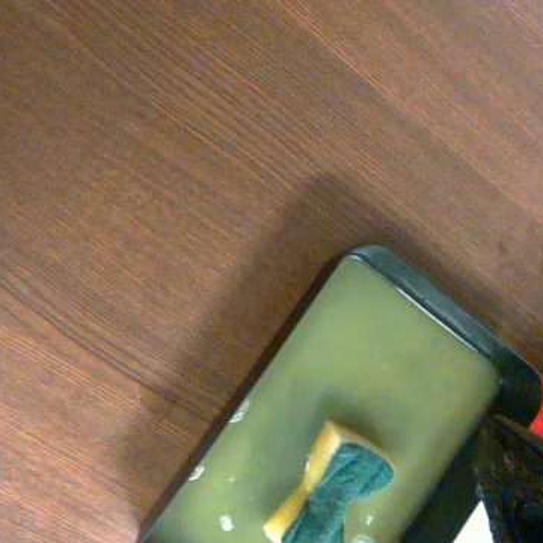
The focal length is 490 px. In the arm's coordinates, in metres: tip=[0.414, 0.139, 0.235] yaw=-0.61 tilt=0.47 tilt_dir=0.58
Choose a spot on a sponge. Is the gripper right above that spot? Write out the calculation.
Sponge: at (349, 472)
Going straight down, the gripper lands at: (171, 313)
Error right in the image ~ 0.119 m
Error up in the image ~ -0.107 m
Image right, in the arm's axes = (cos(yaw), sin(yaw)) = (cos(-0.61), sin(-0.61)) = (0.820, -0.573)
Image up, in the arm's axes = (-sin(yaw), cos(yaw)) = (0.573, 0.820)
Move = error right * image right + error up * image up = 0.119 * (0.820, -0.573) + (-0.107) * (0.573, 0.820) = (0.036, -0.156) m
New position = tip + move = (0.414, 0.139) + (0.036, -0.156) = (0.450, -0.017) m
Distance to move = sqrt(0.036**2 + (-0.156)**2) = 0.160 m
Lined up (within 0.02 m)? 0.160 >= 0.02, so no
